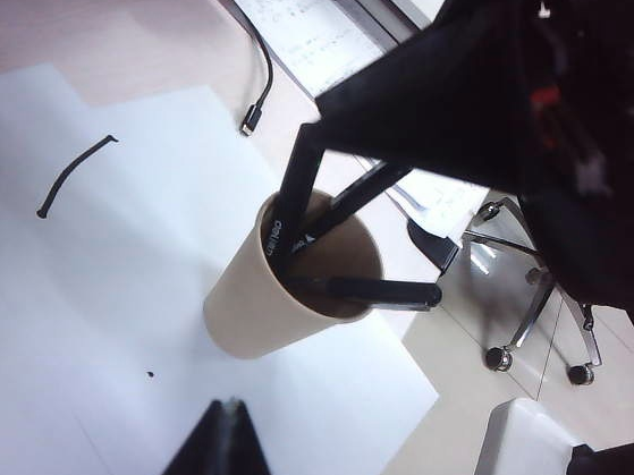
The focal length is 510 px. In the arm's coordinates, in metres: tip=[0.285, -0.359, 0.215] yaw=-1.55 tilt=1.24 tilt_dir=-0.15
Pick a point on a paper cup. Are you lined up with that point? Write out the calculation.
Paper cup: pixel (282, 302)
Where the gripper would land if lowered straight down: below the picture
Offset right in the picture: about 0.060 m
Offset up in the picture: about 0.089 m
Picture right, in the arm's axes = (cos(yaw), sin(yaw)) = (cos(-1.55), sin(-1.55)) = (0.021, -1.000)
Picture up, in the arm's axes = (-sin(yaw), cos(yaw)) = (1.000, 0.021)
Move = offset right * picture right + offset up * picture up = 0.060 * (0.021, -1.000) + 0.089 * (1.000, 0.021) = (0.090, -0.058) m
Target = tip + move = (0.285, -0.359) + (0.090, -0.058) = (0.375, -0.417) m
Length of the move = sqrt(0.090^2 + (-0.058)^2) = 0.107 m
Lined up (within 0.02 m)? 0.107 >= 0.02, so no
